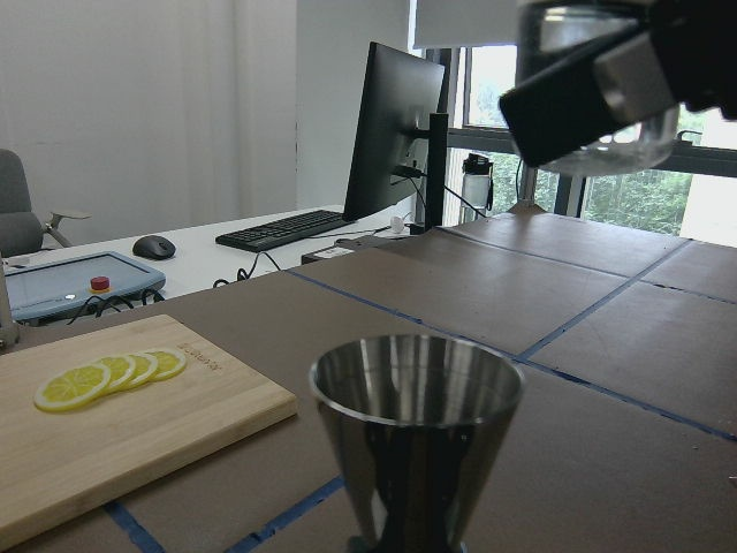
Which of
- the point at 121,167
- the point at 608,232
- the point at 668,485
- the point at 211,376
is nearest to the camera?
the point at 668,485

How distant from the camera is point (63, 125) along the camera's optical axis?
2.293 meters

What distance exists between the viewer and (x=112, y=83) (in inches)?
94.58

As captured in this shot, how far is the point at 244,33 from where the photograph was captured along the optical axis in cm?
242.5

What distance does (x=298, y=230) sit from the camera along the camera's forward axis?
140.7 centimetres

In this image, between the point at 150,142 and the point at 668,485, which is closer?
the point at 668,485

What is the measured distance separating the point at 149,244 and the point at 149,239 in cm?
2.5

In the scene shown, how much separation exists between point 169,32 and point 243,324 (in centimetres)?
239.8

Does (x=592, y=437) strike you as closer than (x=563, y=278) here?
Yes

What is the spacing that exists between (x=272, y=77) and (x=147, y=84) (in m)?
0.628

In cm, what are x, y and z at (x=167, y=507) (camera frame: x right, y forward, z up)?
(-13.3, 35.3, -15.1)

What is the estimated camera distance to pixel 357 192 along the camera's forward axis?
1.014 m

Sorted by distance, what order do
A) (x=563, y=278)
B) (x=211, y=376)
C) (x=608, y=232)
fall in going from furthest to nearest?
(x=608, y=232) > (x=563, y=278) > (x=211, y=376)

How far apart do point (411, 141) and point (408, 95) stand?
0.415ft

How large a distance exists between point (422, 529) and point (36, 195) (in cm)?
257.0

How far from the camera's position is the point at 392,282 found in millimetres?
801

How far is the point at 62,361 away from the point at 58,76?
220.8 cm

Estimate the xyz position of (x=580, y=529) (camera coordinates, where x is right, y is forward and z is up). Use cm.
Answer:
(14.0, 35.2, -16.5)

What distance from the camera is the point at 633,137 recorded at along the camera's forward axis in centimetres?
23.7

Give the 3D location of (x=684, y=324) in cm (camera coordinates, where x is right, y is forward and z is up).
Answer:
(41.3, 69.9, -5.9)

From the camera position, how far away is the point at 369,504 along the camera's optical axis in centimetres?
20.8

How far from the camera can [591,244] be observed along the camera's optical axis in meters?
1.076

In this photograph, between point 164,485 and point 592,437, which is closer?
point 164,485
